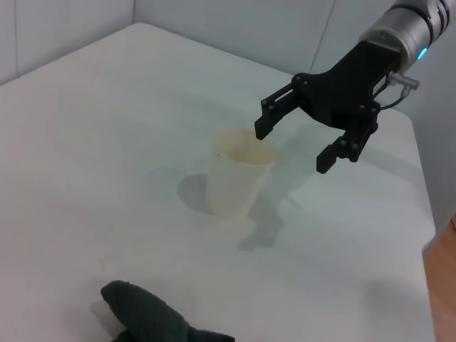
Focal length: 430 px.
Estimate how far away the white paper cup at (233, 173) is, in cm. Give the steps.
Real size ≈ 6.1 cm
Edge pixels: (210, 162), (262, 187)
Size in pixels = √((262 - 210)² + (187 - 162)²) = 58 px
Distance from the camera = focal length × real size / size in pixels = 430 × 6.1 / 58 = 45.2 cm
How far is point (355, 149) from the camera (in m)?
0.356
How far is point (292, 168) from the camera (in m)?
0.592
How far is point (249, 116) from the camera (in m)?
0.685
